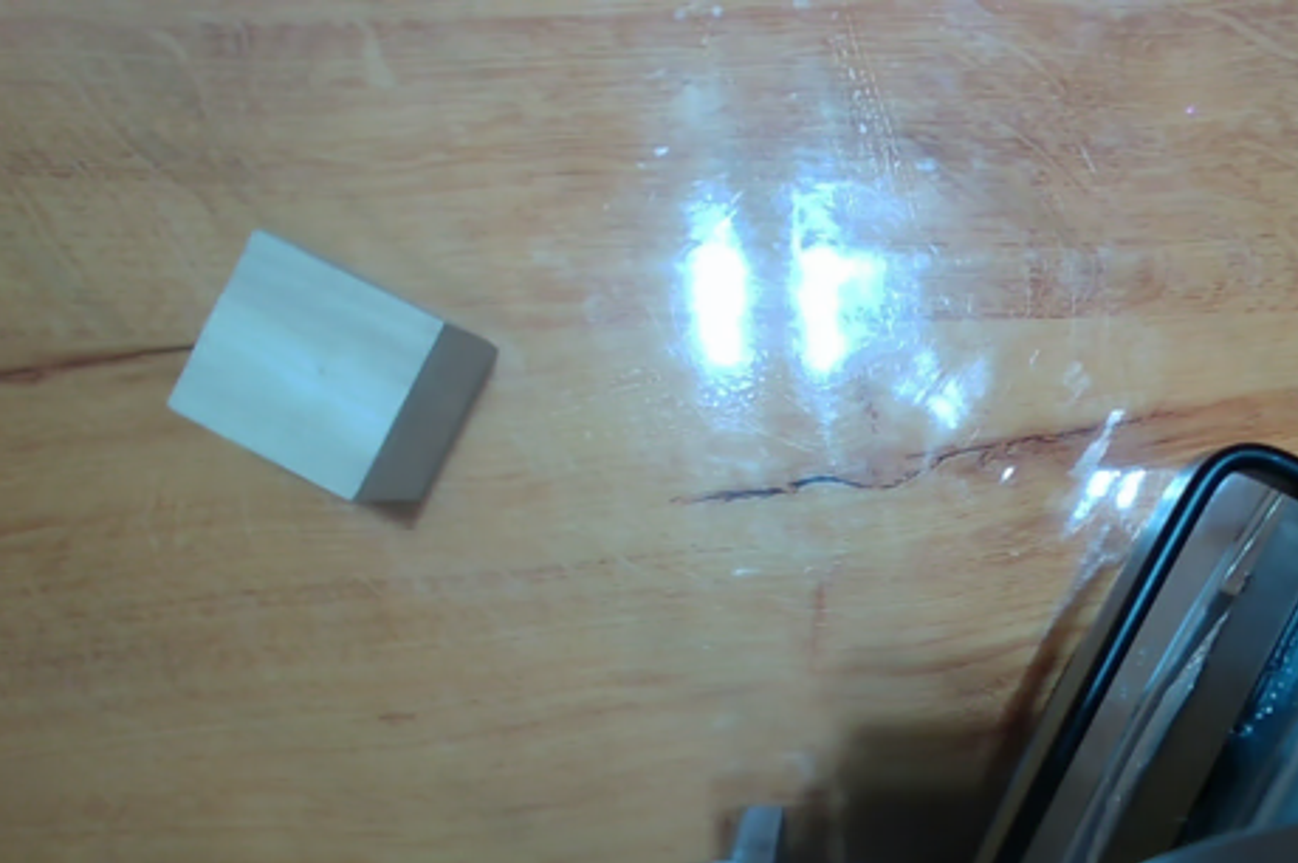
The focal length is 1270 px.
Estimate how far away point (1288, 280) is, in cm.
42.2
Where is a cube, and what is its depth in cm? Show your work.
Pixel: (328, 376)
Opposite edges: (210, 316), (452, 437)
Size in the image = √((452 − 210)² + (437 − 316)²) = 271 px
Physical size ≈ 7.9 cm
Distance from the camera = focal length × physical size / size in the image = 1270 × 7.9 / 271 = 37.0 cm
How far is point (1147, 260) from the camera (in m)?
0.42
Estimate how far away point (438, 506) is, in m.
0.43
